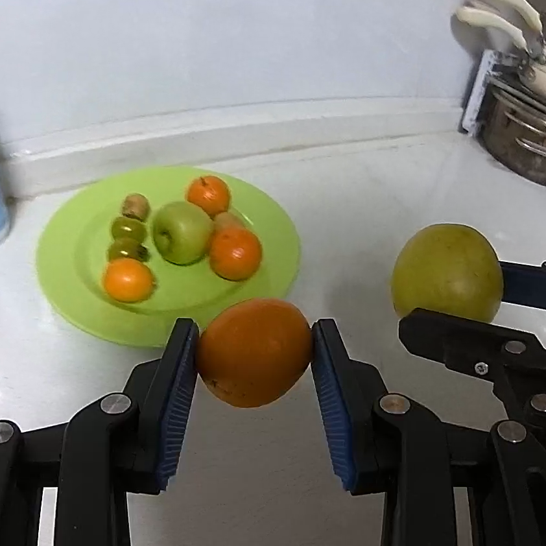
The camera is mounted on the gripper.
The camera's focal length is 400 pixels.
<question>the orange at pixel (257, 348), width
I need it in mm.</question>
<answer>34</answer>
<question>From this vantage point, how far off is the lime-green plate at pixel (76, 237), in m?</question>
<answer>0.323</answer>
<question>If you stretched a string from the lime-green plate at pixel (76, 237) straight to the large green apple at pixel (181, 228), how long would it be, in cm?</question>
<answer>10.3</answer>
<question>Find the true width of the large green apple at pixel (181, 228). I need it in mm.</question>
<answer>48</answer>
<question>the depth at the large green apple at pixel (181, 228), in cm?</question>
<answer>29.8</answer>
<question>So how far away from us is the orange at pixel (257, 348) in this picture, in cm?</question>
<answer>10.2</answer>
